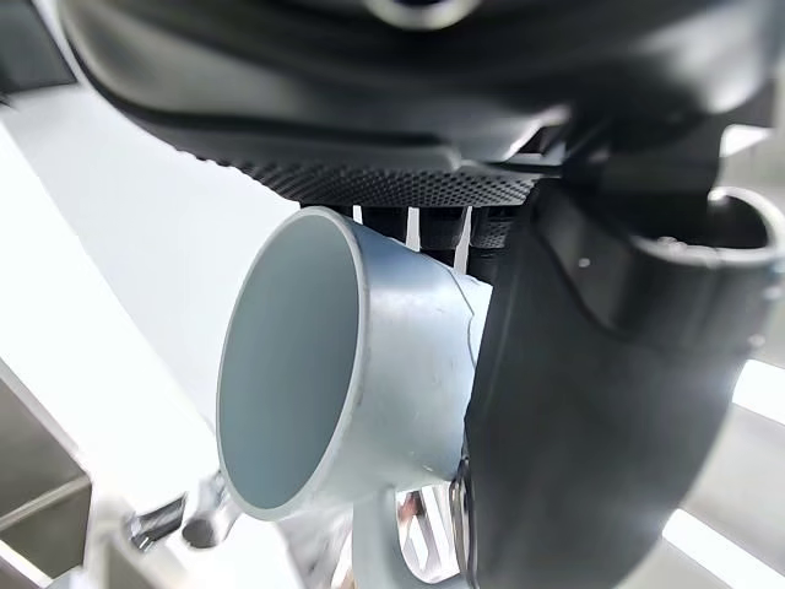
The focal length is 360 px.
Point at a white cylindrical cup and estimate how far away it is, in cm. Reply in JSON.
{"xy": [358, 385], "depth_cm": 6.7}
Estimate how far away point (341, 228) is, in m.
0.087
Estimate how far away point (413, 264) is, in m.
0.090
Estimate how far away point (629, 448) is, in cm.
5.1
